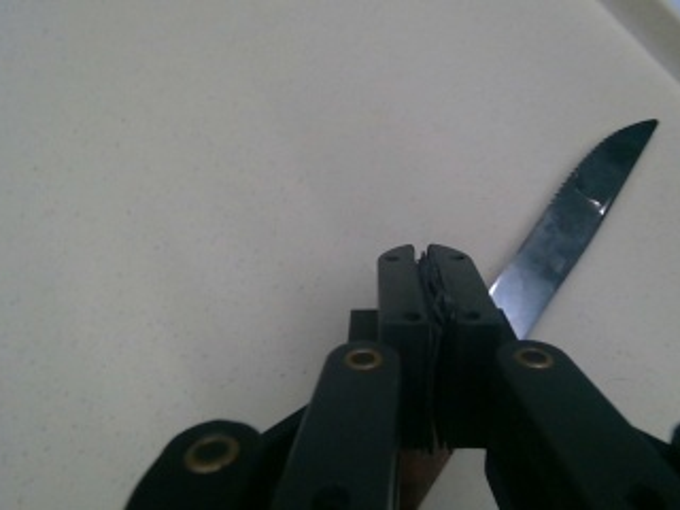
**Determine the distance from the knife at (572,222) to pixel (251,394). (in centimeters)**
My estimate is 10.0 cm.

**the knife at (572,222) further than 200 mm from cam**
No

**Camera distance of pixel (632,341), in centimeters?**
About 11.7 cm.

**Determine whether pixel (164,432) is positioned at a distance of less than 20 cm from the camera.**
Yes

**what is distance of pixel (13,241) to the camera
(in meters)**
Approximately 0.117 m.

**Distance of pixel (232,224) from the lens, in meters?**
About 0.122 m.

